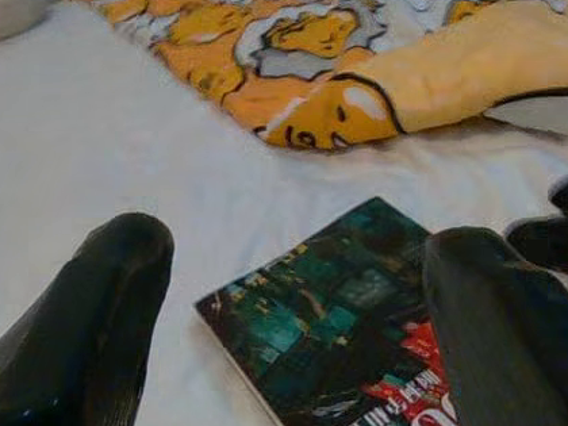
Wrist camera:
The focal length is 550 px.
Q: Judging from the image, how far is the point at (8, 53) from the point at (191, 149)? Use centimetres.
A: About 52.3 centimetres.
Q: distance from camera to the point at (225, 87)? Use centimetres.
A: Around 53.5 centimetres.
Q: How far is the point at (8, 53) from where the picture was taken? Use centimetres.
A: It's 82.2 centimetres away.
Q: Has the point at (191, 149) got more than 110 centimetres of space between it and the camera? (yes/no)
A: No
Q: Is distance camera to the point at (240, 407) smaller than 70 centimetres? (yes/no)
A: Yes
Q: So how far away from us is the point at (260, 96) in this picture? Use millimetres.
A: Its depth is about 497 millimetres.
